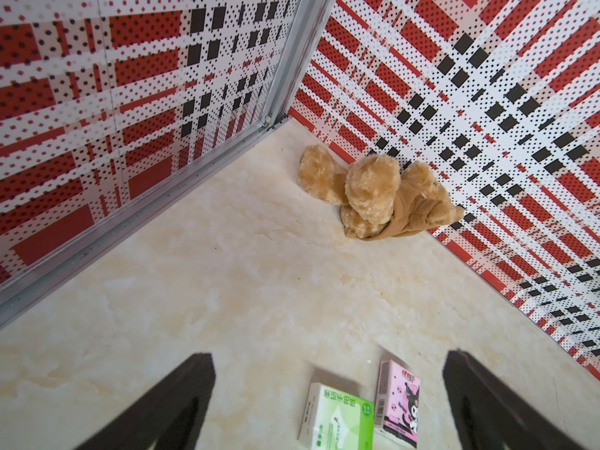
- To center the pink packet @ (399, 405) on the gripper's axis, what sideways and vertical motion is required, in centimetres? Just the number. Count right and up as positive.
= [8.7, -23.7]
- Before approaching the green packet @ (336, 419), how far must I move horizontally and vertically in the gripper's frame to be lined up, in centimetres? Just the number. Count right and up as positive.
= [1.0, -20.5]
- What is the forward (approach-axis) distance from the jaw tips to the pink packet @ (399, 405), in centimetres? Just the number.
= 11.6
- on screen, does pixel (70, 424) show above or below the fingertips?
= Below
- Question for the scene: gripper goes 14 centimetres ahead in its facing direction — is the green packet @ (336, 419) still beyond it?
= No
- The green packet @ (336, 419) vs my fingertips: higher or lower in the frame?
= Lower
